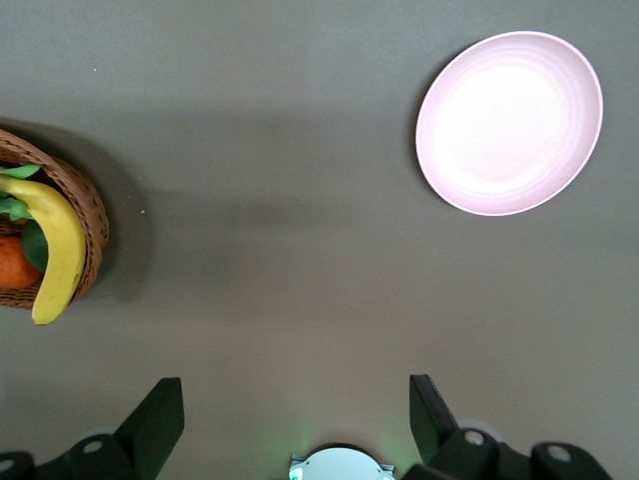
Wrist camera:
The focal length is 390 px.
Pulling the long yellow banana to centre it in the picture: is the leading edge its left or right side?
Right.
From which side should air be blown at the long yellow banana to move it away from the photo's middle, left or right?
Right.
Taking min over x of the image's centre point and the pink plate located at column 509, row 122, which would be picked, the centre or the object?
The centre.
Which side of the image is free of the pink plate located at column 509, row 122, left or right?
Left.
